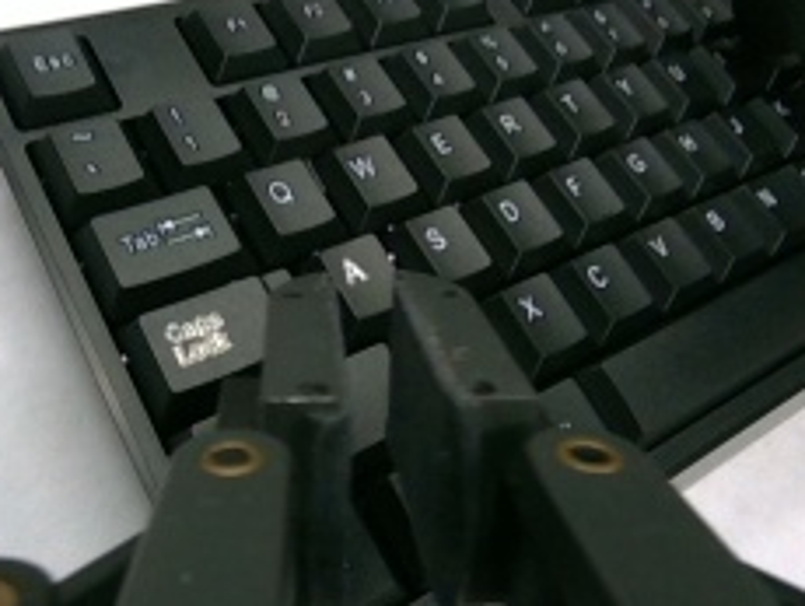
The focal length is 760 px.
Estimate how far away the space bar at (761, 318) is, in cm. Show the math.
True span ≈ 1.6 cm
Endpoints: (742, 286), (786, 357)
Span in the image = √((786 - 742)² + (357 - 286)²) = 84 px
Distance from the camera = focal length × true span / span in the image = 760 × 1.6 / 84 = 14.5 cm
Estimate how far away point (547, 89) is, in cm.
16.9
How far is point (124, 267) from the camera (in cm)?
12.2
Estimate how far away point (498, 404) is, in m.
0.074
